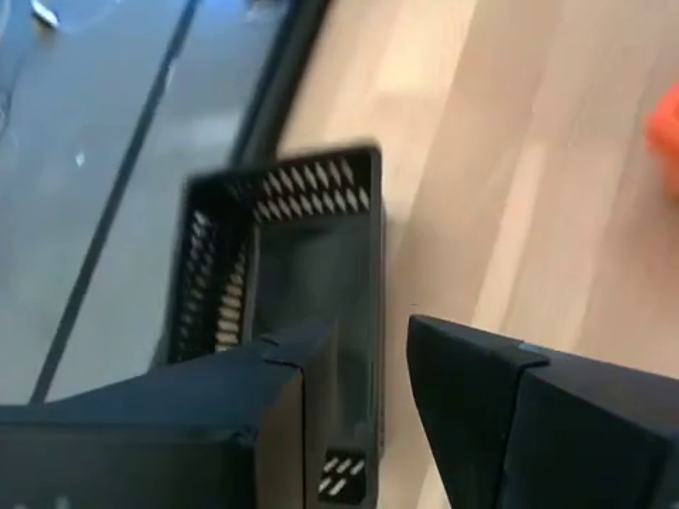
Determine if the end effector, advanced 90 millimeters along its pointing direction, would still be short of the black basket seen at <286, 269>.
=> yes
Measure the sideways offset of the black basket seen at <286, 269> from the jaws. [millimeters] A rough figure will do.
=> The left/right displacement of the black basket seen at <286, 269> relative to the tool tip is 38 millimeters left.
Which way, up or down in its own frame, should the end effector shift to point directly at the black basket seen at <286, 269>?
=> In the tool frame, the vertical direction toward the black basket seen at <286, 269> is down.
